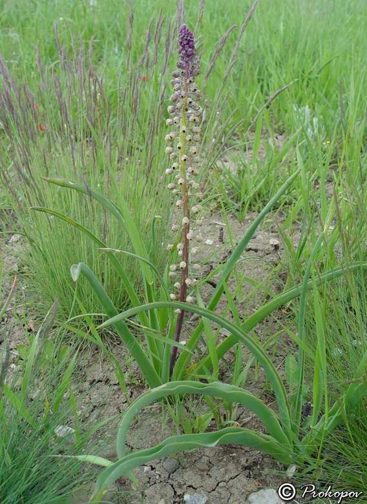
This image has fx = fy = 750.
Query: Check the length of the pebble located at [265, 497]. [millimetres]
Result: 35 mm, roughly.
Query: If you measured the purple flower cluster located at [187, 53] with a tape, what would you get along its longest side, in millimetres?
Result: Maybe 52 mm.
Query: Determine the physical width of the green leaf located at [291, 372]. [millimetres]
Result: Around 13 mm, I'd say.
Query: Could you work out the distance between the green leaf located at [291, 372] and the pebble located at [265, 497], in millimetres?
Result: The distance is about 139 mm.
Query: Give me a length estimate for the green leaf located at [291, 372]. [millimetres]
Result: 38 mm, roughly.
